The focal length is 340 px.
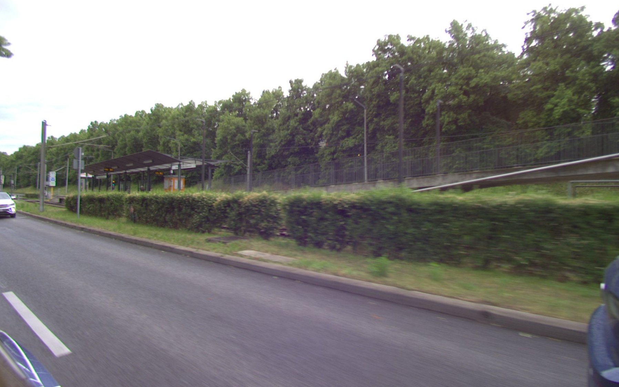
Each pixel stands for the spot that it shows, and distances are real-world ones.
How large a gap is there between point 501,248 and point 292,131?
41.4m

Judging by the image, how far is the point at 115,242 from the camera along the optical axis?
995 centimetres

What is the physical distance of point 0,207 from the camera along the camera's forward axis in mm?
19656

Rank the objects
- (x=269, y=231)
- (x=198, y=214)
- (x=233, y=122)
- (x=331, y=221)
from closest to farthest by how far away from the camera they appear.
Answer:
(x=331, y=221) → (x=269, y=231) → (x=198, y=214) → (x=233, y=122)

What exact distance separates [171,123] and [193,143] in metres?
12.8

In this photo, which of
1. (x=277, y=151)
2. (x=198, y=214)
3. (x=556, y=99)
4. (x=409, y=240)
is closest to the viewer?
(x=409, y=240)

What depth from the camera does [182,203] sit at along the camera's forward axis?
1200cm

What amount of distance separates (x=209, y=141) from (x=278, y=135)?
22.8m

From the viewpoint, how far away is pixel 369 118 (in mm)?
40393

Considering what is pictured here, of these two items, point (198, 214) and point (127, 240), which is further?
point (198, 214)

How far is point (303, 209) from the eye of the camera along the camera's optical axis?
8639 mm

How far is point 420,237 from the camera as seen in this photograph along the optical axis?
21.6 feet

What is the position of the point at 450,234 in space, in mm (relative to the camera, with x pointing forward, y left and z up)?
(6266, -2531, -707)

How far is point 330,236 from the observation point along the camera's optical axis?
7.97 metres

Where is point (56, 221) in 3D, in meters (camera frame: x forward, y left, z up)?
(15.55, 11.72, -1.26)

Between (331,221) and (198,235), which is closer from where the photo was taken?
(331,221)

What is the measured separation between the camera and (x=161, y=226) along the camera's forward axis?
13.2 metres

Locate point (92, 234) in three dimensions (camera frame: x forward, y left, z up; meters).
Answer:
(11.91, 7.66, -1.39)

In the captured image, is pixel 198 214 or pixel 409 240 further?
pixel 198 214

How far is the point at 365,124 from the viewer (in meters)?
41.4

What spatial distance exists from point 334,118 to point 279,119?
46.7 feet

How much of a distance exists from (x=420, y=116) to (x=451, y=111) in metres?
9.75

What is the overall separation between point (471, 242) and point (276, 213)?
5.20 m
